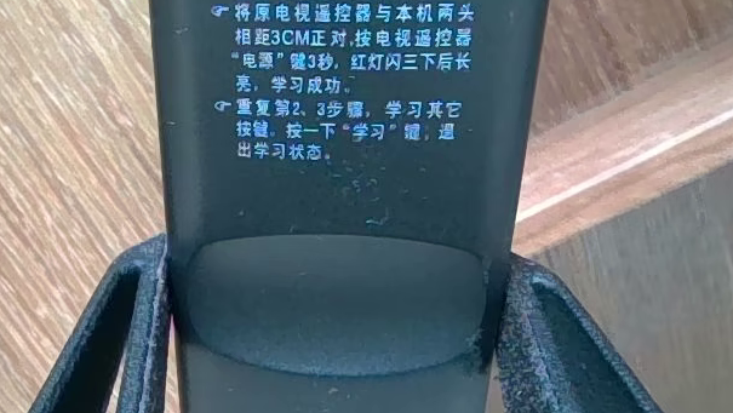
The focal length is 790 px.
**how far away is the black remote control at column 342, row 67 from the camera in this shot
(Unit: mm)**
99 mm

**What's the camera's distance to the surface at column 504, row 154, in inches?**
4.1 in

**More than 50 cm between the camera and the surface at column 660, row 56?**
no

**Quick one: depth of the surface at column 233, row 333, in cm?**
10.9 cm

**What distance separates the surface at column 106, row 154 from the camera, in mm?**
223 mm

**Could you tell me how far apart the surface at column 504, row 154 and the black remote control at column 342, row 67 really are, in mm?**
23 mm

